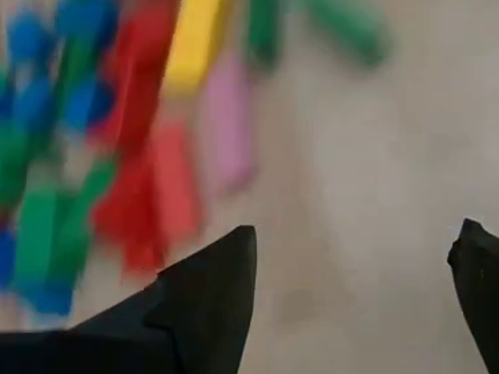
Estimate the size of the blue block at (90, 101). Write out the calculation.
Physical span ≈ 3.5 cm
Endpoints: (76, 129), (100, 82)
Span in the image = √((100 − 76)² + (129 − 82)²) = 53 px
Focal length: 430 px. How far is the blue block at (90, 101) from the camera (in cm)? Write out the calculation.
Distance from the camera = focal length × physical span ÷ span in the image = 430 × 3.5 ÷ 53 = 28.4 cm
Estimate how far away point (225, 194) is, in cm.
26.5
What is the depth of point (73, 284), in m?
0.287
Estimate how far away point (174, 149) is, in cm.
27.2
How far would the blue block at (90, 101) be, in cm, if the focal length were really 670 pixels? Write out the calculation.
Distance from the camera = focal length × physical span ÷ span in the image = 670 × 3.5 ÷ 53 = 44.2 cm
